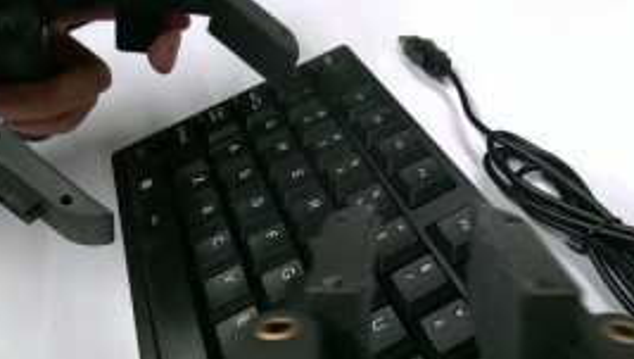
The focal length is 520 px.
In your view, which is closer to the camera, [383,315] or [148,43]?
[383,315]

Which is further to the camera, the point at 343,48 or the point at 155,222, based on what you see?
the point at 343,48

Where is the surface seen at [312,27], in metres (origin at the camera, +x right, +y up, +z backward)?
(-0.002, 0.092, -0.320)

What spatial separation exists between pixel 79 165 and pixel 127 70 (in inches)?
3.27

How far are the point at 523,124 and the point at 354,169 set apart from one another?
8.1 cm

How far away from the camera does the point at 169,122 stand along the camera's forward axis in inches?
11.31

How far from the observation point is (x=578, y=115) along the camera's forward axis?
0.213m

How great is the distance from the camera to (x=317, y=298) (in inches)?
2.95

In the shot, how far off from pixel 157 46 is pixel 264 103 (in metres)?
0.051

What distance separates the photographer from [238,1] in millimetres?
213

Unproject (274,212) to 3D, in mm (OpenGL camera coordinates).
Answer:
(-15, -13, -195)

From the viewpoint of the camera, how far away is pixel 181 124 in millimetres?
253

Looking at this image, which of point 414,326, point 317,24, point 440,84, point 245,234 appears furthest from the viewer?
point 317,24

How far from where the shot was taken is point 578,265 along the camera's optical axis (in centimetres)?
16.6

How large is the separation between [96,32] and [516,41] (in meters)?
0.285

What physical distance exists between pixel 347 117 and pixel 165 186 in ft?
0.272

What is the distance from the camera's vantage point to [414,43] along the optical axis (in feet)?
0.872

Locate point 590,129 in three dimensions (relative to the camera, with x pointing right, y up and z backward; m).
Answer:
(0.114, 0.021, -0.205)

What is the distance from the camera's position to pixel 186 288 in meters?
0.183

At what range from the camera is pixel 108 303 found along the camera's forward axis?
21.1 centimetres

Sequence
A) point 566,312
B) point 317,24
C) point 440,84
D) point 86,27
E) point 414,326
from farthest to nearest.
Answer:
point 86,27, point 317,24, point 440,84, point 414,326, point 566,312

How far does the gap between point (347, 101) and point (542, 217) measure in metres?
0.096
